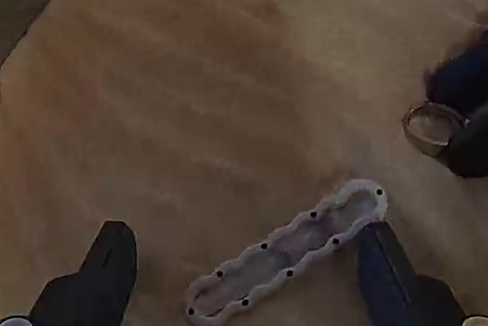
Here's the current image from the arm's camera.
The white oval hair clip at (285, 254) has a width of 0.013 m.
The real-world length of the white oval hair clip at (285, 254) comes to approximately 0.059 m.
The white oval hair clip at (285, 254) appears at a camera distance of 0.120 m.
